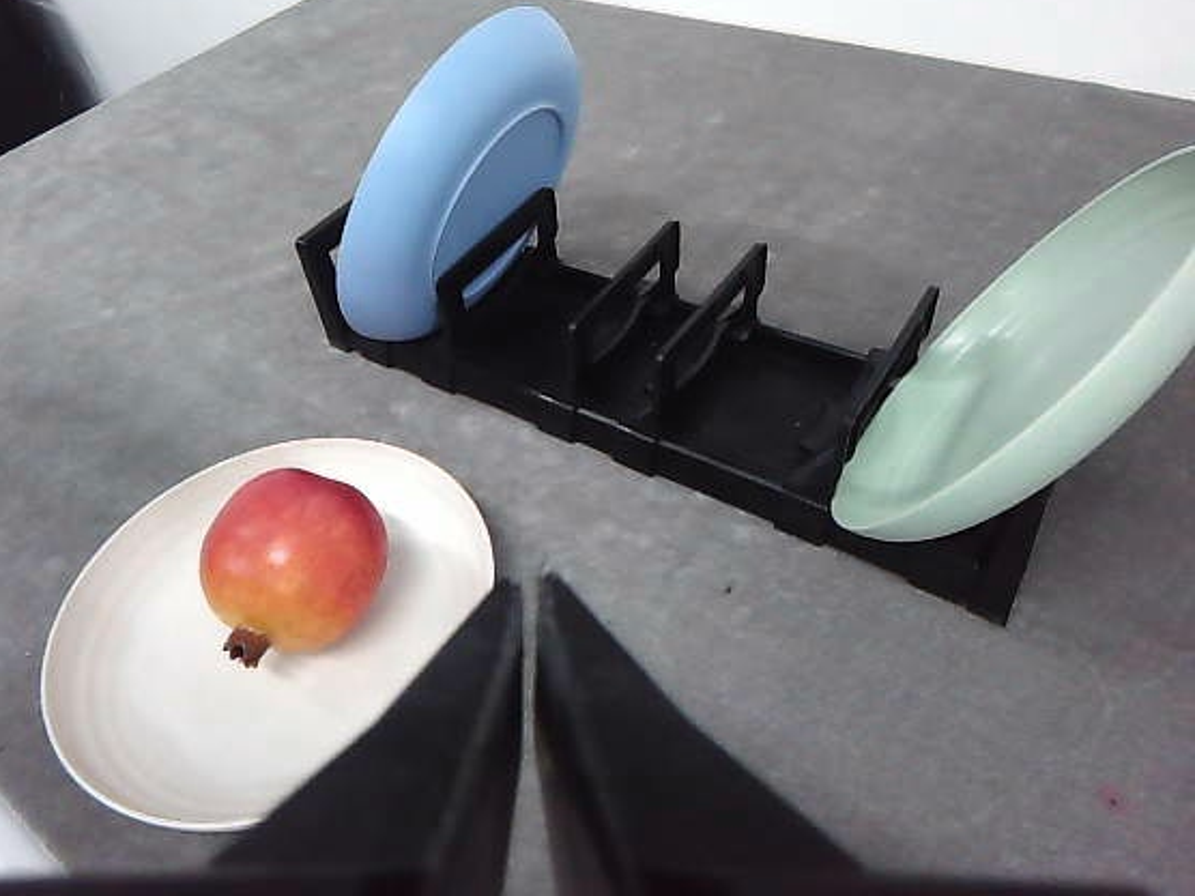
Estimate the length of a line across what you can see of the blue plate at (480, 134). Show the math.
Physical size ≈ 18.1 cm
Opposite edges: (340, 306), (566, 41)
Apparent size = √((566 − 340)² + (306 − 41)²) = 348 px
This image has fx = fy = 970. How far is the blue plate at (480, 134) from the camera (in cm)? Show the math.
Depth = focal length × physical size ÷ apparent size = 970 × 18.1 ÷ 348 = 50.5 cm
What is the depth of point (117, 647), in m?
0.447
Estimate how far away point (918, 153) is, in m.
0.677
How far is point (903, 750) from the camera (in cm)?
37.7
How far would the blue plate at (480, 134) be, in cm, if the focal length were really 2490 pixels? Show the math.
Depth = focal length × physical size ÷ apparent size = 2490 × 18.1 ÷ 348 = 129.5 cm
